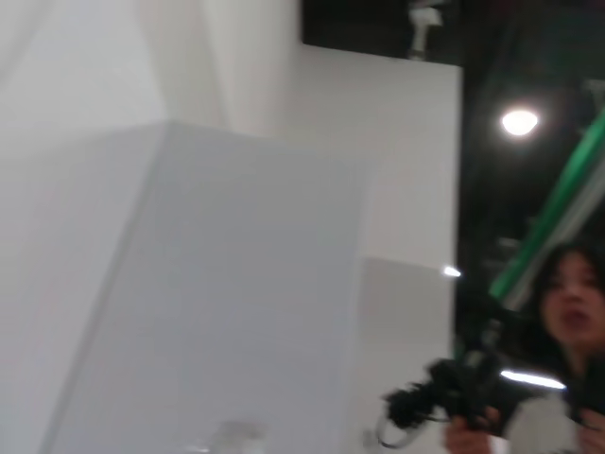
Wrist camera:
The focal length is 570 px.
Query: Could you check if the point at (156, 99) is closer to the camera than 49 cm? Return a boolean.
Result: False
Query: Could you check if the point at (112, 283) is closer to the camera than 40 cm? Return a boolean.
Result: False
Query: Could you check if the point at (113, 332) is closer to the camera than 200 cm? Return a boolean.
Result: True
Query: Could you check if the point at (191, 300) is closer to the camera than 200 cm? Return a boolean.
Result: True
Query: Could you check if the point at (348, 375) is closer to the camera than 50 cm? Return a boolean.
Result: False
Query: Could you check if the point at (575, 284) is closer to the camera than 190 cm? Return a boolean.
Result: True
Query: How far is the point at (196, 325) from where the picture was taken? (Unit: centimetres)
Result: 90.5 cm.
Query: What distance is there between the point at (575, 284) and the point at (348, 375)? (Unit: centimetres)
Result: 55.8 cm.
